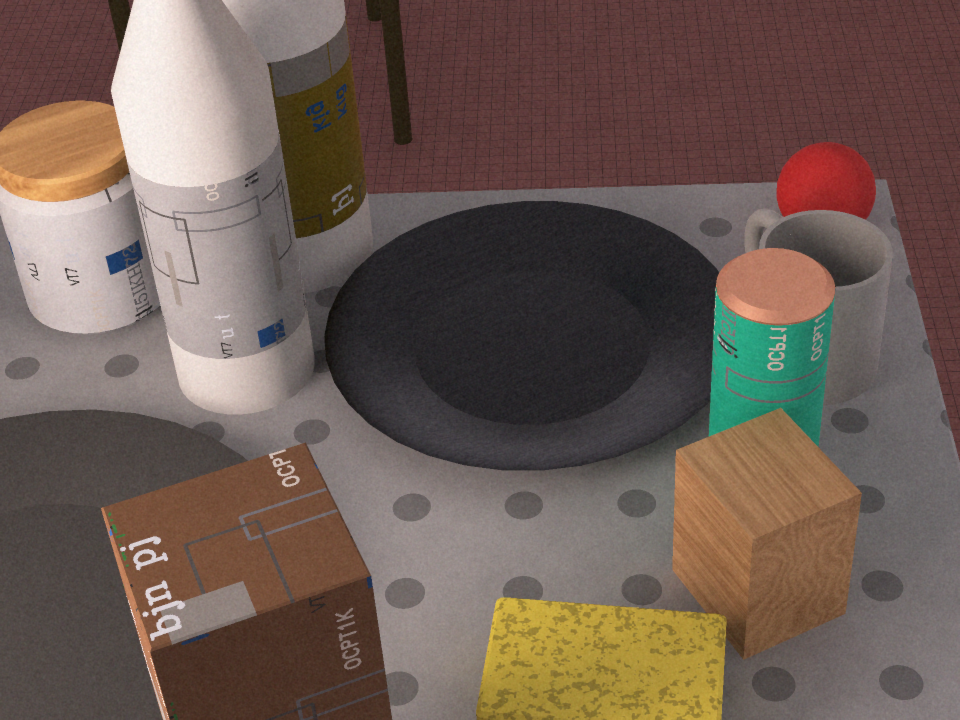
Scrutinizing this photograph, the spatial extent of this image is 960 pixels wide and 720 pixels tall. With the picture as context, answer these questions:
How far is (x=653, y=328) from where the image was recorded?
939 millimetres

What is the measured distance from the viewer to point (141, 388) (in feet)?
3.059

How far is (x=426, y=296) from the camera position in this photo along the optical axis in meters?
0.968

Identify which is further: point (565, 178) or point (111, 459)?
point (565, 178)

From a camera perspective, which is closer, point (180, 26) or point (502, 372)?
point (180, 26)

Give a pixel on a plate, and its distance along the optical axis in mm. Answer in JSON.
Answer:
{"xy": [527, 335], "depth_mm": 942}

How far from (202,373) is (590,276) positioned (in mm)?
232

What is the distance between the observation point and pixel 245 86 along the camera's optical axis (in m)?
0.798

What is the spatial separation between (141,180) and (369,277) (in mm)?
181

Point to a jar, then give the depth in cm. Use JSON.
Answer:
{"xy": [75, 219], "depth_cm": 91.0}

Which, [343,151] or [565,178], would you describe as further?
[565,178]

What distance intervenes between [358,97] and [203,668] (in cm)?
222.0

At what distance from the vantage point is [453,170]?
2.545 m

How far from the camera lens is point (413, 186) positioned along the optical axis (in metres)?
2.520

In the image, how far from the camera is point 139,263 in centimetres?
94.8

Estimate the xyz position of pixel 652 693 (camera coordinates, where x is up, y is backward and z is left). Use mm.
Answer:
(-140, -715, -73)

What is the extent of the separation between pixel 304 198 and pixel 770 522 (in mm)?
351

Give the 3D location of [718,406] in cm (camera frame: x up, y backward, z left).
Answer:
(-2.2, -79.9, -11.2)

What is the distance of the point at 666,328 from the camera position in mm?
934
